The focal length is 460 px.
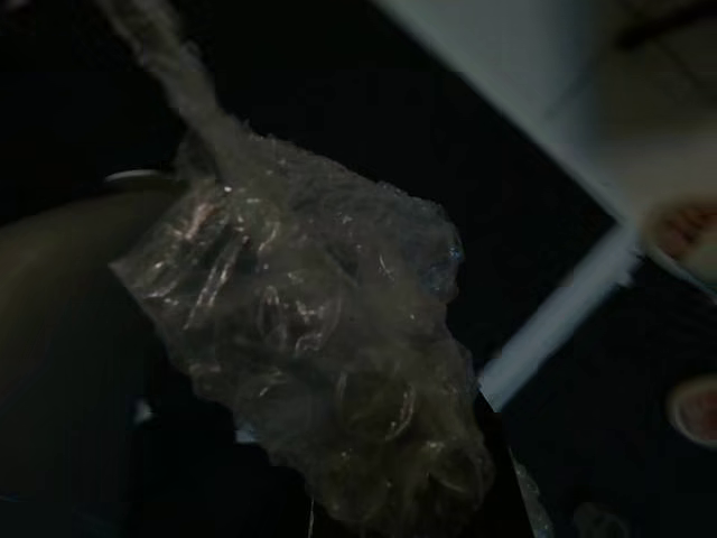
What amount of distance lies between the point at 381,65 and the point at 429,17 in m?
0.08

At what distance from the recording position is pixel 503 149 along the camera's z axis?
24.91 inches

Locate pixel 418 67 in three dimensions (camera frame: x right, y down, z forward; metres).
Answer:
(0.083, -0.264, 0.606)

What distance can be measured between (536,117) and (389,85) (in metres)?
0.20

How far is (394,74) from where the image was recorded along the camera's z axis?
605 millimetres

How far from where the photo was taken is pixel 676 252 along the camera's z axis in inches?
24.88

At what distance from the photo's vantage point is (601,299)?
69.9 cm

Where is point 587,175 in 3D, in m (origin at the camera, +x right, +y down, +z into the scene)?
(0.328, -0.128, 0.643)

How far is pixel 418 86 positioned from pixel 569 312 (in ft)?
1.35

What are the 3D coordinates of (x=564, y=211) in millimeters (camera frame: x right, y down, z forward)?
(299, -79, 654)

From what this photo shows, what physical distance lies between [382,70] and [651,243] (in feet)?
1.49

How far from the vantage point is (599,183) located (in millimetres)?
628

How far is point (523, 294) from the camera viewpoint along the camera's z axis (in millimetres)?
695

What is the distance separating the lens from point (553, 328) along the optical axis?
0.71 meters

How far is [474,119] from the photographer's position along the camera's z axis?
2.049ft

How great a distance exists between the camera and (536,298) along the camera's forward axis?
694 millimetres

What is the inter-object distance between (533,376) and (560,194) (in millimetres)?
291
